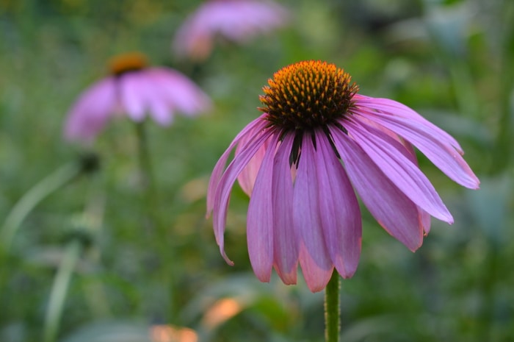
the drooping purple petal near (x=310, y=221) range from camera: 26 centimeters
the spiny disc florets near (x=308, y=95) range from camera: 29 centimeters
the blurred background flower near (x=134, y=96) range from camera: 51 centimeters
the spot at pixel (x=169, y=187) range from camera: 72 centimeters
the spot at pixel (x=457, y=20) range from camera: 46 centimeters
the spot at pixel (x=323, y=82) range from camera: 30 centimeters
